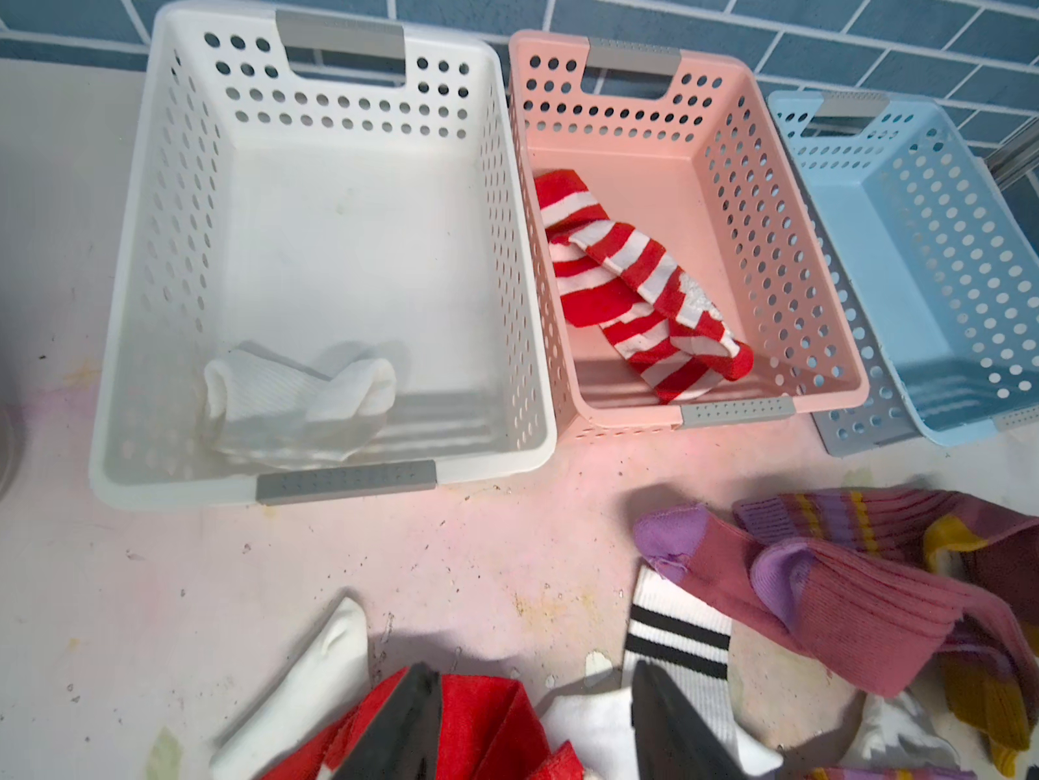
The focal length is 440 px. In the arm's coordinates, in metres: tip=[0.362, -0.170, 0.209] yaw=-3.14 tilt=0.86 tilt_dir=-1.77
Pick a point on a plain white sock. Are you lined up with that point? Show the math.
Plain white sock: at (299, 404)
Going straight down, the gripper lands at: (465, 620)
Gap right in the picture ≈ -0.113 m
Gap up in the picture ≈ 0.119 m
Picture right, in the arm's axes = (cos(yaw), sin(yaw)) = (cos(-3.14), sin(-3.14)) = (-1.000, -0.002)
Picture up, in the arm's axes = (-sin(yaw), cos(yaw)) = (0.002, -1.000)
Move = gap right × picture right + gap up × picture up = -0.113 × (-1.000, -0.002) + 0.119 × (0.002, -1.000) = (0.113, -0.119) m
New position = tip + move = (0.362, -0.170) + (0.113, -0.119) = (0.475, -0.289) m
Distance to move = √(0.113² + (-0.119)²) = 0.164 m
Lined up (within 0.02 m)? 0.164 ≥ 0.02, so no
